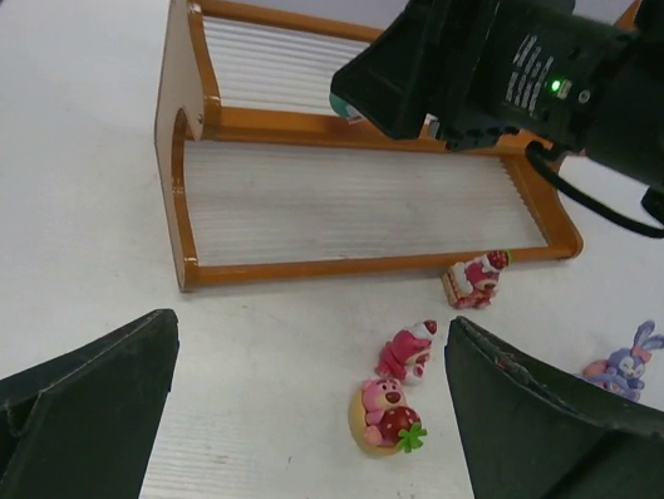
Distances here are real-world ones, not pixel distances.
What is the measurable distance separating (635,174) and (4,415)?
231 millimetres

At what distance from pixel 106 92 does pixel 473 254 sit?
430 millimetres

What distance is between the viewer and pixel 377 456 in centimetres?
40.2

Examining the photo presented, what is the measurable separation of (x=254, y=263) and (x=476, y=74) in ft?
0.93

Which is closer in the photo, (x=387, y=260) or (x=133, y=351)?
(x=133, y=351)

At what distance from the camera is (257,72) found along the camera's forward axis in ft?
1.27

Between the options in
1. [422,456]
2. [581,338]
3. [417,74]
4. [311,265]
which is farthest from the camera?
[581,338]

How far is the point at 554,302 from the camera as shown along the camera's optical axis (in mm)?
592

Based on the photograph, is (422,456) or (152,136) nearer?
(422,456)

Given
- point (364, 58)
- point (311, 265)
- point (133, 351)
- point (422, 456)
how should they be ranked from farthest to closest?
point (311, 265), point (422, 456), point (364, 58), point (133, 351)

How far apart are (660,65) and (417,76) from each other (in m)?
0.10

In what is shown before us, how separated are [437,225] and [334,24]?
0.844ft

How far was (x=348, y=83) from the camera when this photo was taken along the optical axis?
29.8 centimetres

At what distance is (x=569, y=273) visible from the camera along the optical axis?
2.078 ft

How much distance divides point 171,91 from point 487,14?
0.889ft

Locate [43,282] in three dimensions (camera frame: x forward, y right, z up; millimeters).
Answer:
(381, -227, -26)

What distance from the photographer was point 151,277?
0.42m

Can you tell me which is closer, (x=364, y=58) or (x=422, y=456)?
(x=364, y=58)

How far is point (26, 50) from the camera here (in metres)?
0.50

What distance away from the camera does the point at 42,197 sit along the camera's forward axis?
42.0 cm

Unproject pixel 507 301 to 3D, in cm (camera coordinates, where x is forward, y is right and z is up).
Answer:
(56.2, 20.0, -5.9)

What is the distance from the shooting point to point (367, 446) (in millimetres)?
392

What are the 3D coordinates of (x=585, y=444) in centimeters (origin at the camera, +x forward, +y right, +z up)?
(6.8, 3.6, -2.7)
